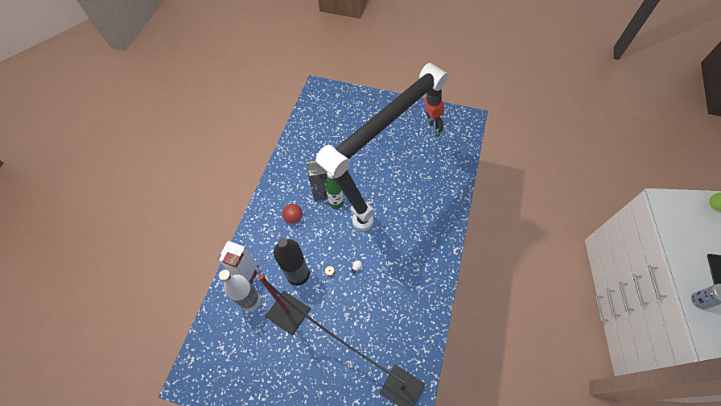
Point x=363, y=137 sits 1.1 meters from the camera.
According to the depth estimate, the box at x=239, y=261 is 1.3 meters from the camera.
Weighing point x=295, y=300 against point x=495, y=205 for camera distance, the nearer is point x=295, y=300.
